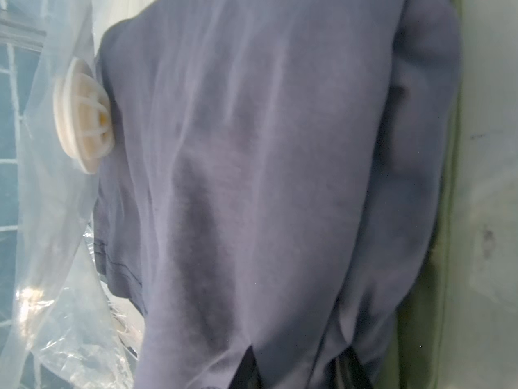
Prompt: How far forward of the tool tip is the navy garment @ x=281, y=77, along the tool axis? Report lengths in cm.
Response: 1.1cm

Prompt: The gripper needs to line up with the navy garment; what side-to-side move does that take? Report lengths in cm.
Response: 0.4cm to the left

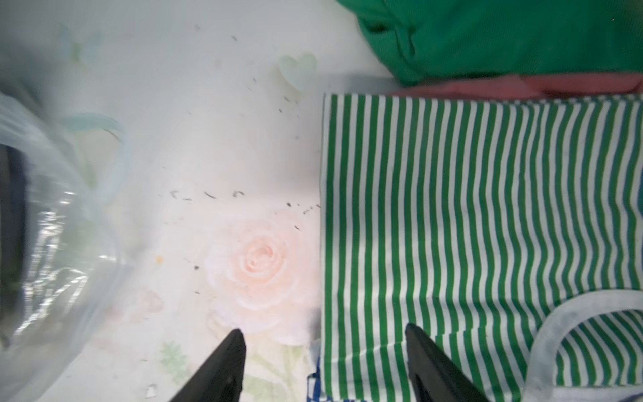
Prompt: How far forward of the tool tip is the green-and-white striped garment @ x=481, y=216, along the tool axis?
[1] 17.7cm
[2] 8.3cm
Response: [2]

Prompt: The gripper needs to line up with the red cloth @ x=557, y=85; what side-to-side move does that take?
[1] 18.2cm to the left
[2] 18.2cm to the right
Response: [2]

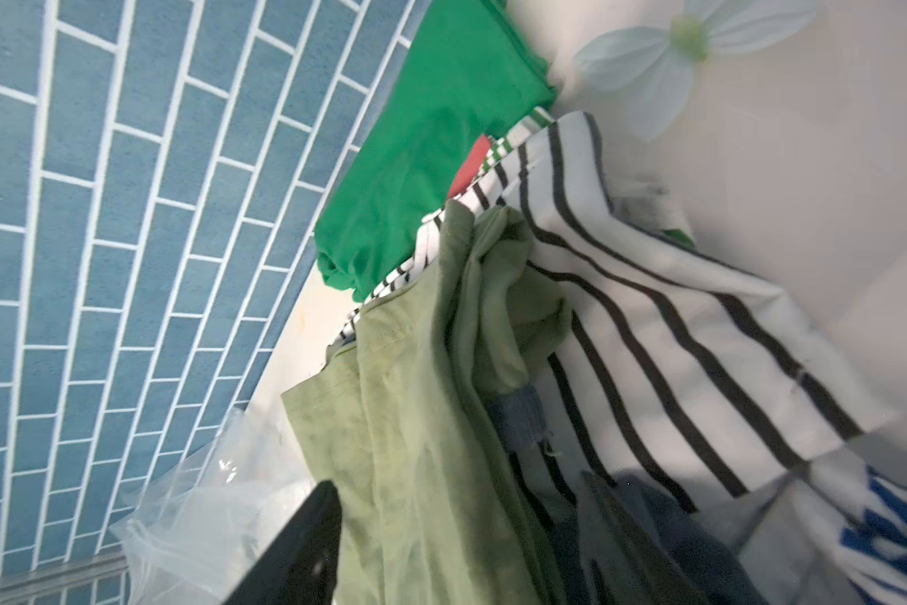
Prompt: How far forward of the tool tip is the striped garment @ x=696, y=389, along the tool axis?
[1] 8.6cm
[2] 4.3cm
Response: [2]

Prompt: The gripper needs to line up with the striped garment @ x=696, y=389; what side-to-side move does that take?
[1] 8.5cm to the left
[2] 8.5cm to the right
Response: [2]

